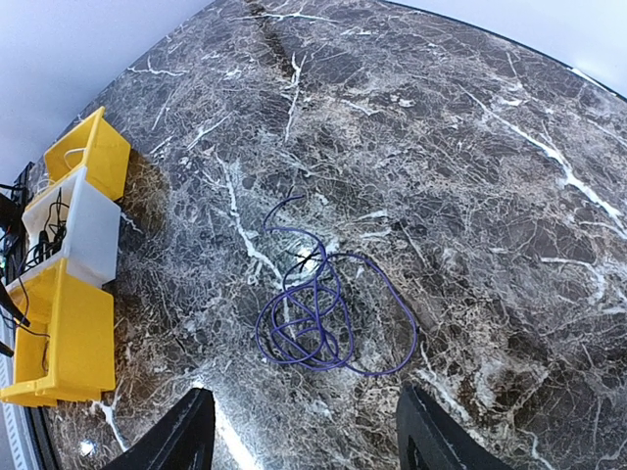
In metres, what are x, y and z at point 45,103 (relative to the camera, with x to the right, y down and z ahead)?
(-0.625, -0.320, 0.600)

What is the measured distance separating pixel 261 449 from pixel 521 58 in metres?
0.447

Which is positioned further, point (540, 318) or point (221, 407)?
point (221, 407)

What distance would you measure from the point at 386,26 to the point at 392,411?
433 mm

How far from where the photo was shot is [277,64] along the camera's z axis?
40.7cm

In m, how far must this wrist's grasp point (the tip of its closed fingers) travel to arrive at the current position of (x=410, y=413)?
0.032

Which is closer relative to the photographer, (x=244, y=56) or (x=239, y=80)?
(x=239, y=80)

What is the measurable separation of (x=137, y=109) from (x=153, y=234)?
0.299 m

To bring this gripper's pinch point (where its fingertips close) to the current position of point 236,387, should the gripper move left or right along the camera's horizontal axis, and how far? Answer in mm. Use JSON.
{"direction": "left", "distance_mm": 51}

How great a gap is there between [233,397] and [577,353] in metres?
0.246

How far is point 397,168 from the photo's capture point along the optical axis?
0.271 m

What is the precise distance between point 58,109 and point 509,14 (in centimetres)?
92.0

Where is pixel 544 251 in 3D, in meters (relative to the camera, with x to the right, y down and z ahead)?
(0.172, 0.011, 0.198)

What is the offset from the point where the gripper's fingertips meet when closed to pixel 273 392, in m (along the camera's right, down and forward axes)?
(-0.022, 0.060, 0.128)

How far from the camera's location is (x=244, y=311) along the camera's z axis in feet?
0.849

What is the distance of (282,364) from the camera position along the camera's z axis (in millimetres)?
229

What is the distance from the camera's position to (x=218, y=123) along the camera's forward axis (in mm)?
386

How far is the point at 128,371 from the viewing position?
0.269m

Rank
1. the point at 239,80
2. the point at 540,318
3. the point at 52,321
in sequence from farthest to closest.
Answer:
the point at 239,80 → the point at 52,321 → the point at 540,318

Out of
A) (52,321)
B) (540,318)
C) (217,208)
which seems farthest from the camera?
(217,208)

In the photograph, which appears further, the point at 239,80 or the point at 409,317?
the point at 239,80

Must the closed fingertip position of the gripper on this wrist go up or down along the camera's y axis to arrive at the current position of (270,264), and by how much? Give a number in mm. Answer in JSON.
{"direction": "up", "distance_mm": 28}

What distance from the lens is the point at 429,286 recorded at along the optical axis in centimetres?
21.9

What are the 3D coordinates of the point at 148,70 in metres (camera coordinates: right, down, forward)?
(-0.317, -0.338, 0.577)

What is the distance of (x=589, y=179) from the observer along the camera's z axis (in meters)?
0.204

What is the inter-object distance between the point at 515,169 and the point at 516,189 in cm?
2.0

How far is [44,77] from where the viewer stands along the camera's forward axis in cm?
56.3
